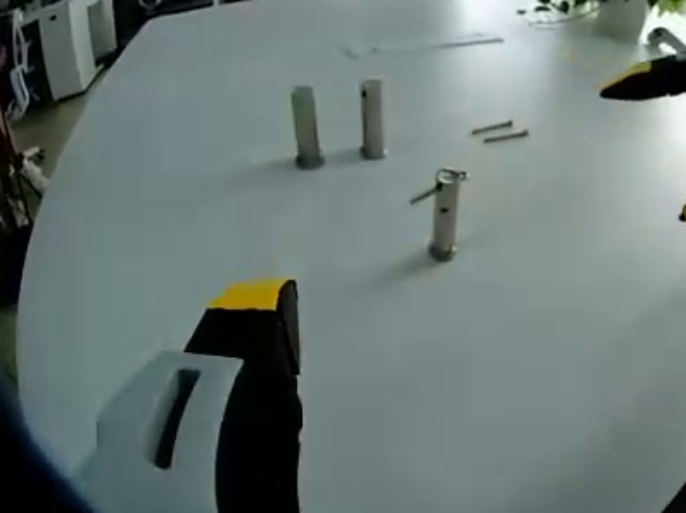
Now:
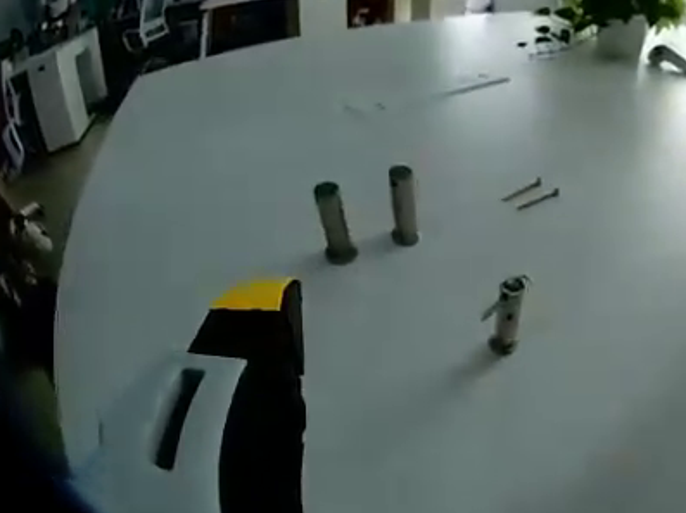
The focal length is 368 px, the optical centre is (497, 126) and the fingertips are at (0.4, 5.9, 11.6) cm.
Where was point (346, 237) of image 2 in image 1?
[316, 145]
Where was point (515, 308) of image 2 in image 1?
[451, 201]
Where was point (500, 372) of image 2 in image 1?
[439, 272]
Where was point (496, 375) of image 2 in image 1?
[435, 274]
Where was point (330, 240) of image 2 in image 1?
[301, 148]
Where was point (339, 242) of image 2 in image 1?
[309, 149]
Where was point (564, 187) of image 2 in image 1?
[534, 129]
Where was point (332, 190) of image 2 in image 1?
[307, 95]
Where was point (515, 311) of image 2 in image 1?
[451, 206]
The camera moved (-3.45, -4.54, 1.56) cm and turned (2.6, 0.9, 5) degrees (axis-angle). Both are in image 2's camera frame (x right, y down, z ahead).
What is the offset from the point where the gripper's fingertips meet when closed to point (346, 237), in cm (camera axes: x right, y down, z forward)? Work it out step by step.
Same point in image 1: (316, 145)
Lens distortion: too large to triangulate
Depth ~ 25.3 cm
Right of the camera ~ -11.5 cm
Down from the camera ~ 8.4 cm
From the fingertips = (right, down, depth) - fingertips = (-11.5, 8.4, 25.3) - (0.4, 5.9, 11.6) = (-11.9, 2.5, 13.7) cm
Would closing now pinch that exact spot? no
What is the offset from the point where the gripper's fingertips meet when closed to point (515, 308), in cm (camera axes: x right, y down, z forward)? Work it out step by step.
Same point in image 1: (451, 201)
Lens distortion: too large to triangulate
Depth ~ 18.1 cm
Right of the camera ~ 1.0 cm
Down from the camera ~ 9.8 cm
From the fingertips = (right, down, depth) - fingertips = (1.0, 9.8, 18.1) - (0.4, 5.9, 11.6) = (0.6, 3.9, 6.5) cm
Would closing now pinch that exact spot? no
